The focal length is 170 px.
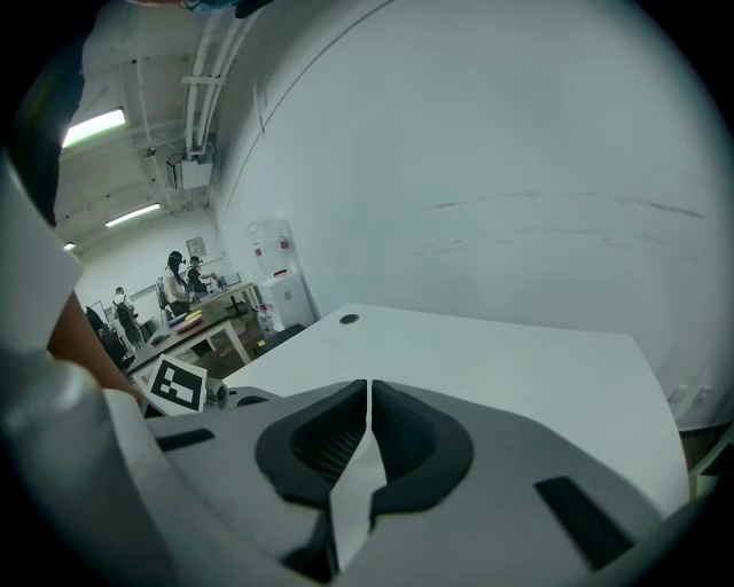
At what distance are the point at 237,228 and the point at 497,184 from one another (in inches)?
123.91

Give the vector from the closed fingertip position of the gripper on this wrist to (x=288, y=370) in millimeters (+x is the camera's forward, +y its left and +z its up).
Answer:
(282, 193, -138)

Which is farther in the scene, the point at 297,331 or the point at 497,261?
the point at 297,331

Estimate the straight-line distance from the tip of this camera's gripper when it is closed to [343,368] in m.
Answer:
0.290

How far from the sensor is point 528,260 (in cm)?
42.0

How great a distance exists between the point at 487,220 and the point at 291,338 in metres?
0.734

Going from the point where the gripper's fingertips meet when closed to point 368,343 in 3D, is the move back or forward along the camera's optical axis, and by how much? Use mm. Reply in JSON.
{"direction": "forward", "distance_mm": 329}

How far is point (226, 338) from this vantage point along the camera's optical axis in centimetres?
250.1

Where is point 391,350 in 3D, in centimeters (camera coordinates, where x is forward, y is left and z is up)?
(39.4, -5.4, -13.2)

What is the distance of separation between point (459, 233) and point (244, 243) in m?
2.816

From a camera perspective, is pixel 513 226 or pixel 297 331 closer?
pixel 513 226

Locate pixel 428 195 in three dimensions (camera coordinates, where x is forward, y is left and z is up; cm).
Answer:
(54.7, -21.1, 35.0)

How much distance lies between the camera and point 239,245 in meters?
2.531

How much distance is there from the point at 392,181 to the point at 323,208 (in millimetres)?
460

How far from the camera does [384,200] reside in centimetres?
66.1

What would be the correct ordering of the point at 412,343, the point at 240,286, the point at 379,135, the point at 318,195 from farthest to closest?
1. the point at 240,286
2. the point at 318,195
3. the point at 379,135
4. the point at 412,343

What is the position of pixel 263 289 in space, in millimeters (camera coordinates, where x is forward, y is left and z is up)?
(1292, 863, 39)

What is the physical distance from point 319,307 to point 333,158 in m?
1.049

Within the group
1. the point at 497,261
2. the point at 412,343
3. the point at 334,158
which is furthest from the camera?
the point at 334,158

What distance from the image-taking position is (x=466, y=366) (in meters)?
0.296

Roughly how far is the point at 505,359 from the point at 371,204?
725 millimetres

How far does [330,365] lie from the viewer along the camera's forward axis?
387 millimetres

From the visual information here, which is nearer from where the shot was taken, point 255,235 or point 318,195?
point 318,195

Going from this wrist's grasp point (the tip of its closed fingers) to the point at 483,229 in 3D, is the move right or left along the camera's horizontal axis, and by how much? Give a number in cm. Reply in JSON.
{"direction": "right", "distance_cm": 37.6}

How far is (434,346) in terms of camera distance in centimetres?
37.0

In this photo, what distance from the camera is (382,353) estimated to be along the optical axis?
1.278 ft

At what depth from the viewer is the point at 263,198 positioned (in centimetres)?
135.1
